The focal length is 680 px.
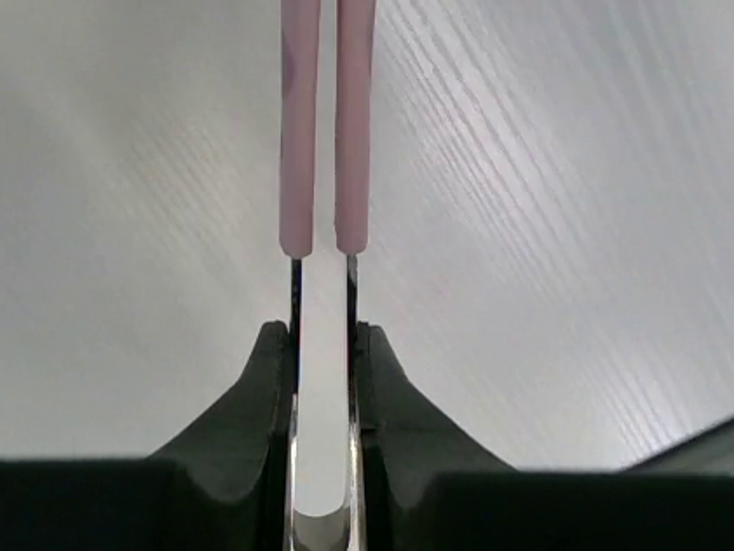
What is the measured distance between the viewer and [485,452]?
0.267 ft

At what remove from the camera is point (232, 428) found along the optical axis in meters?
0.088

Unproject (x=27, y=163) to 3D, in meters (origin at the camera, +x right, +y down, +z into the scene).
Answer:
(-0.109, -0.036, 0.213)

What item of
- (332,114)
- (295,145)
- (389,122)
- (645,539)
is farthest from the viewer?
(389,122)

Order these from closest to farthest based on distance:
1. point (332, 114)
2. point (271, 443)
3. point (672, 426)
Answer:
point (271, 443)
point (332, 114)
point (672, 426)

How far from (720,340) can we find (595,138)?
95 millimetres

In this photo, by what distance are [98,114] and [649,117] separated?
0.574ft

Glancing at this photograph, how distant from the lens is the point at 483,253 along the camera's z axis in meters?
0.234

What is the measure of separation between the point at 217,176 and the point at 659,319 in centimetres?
16.4

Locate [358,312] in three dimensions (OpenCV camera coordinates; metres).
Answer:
(-0.003, 0.013, 0.239)

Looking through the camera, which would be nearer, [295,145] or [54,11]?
[295,145]

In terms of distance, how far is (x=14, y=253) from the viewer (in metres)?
0.225

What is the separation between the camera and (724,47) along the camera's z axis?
211 millimetres

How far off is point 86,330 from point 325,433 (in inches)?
3.77

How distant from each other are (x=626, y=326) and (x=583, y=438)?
0.050 m

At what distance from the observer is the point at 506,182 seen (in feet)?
0.737

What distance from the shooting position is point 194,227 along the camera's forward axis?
0.225 m

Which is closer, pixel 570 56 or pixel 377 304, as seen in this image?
pixel 570 56

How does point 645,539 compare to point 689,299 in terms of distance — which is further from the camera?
point 689,299

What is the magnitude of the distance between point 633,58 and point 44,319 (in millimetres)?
215

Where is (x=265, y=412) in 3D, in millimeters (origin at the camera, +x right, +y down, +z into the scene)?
(-14, 19, 96)

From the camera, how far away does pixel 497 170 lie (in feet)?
0.731

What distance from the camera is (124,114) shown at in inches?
8.20
